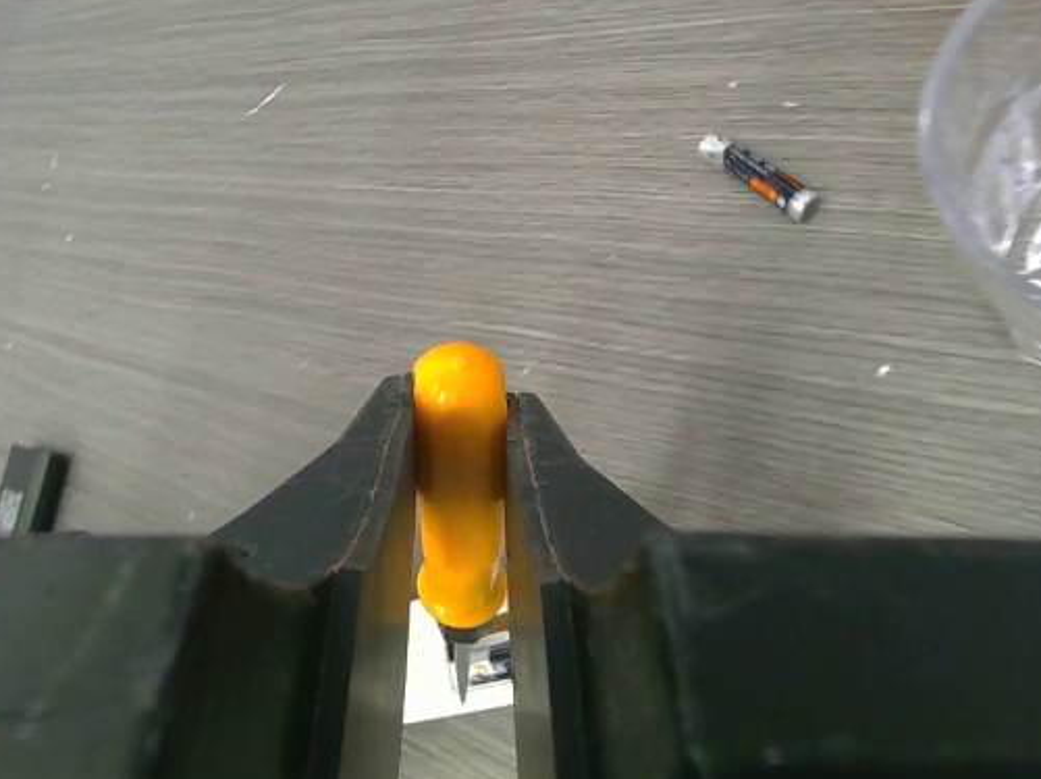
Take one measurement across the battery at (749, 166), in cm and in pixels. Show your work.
Physical size ≈ 4.4 cm
Endpoints: (706, 137), (814, 212)
Size in the image = sqrt((814 - 706)^2 + (212 - 137)^2) = 131 px
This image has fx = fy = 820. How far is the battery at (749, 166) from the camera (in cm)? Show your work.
Depth = focal length * physical size / size in the image = 820 * 4.4 / 131 = 27.5 cm
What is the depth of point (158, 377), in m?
0.391
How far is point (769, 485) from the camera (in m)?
0.232
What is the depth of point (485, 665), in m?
0.250
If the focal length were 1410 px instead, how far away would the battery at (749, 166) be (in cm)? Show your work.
Depth = focal length * physical size / size in the image = 1410 * 4.4 / 131 = 47.4 cm
